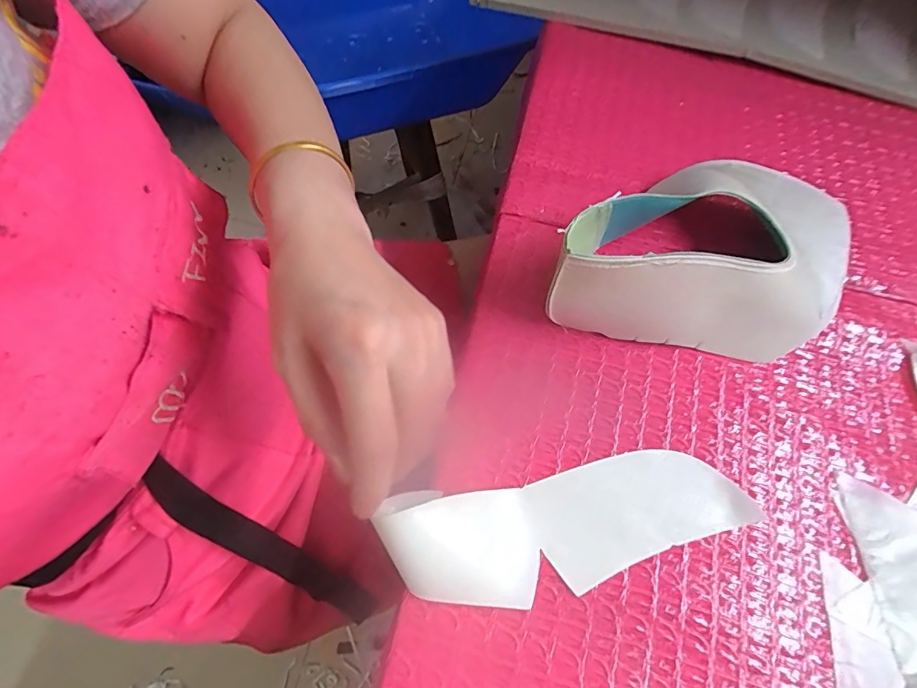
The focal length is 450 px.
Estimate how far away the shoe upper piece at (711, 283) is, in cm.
31.5
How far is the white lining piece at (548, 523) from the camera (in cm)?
25.6
